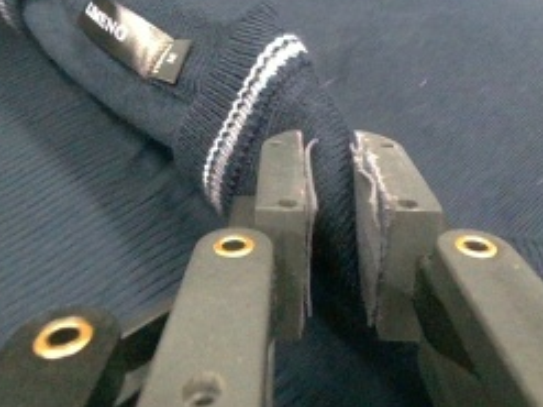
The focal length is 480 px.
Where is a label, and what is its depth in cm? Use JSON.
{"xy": [137, 38], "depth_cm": 17.7}
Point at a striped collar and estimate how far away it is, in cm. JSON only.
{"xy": [264, 84], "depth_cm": 12.5}
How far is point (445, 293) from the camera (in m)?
0.066
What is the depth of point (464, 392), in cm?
6.5
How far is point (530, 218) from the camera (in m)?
0.178
